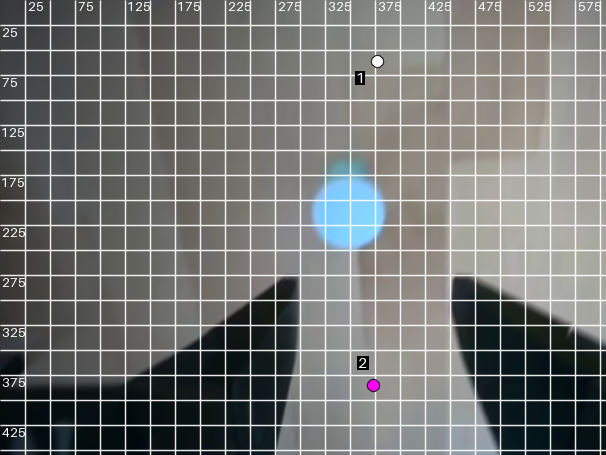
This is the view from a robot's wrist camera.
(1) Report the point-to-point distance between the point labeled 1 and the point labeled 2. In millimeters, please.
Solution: 182 mm
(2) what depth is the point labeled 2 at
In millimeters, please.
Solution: 245 mm
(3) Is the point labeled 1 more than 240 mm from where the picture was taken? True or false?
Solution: false
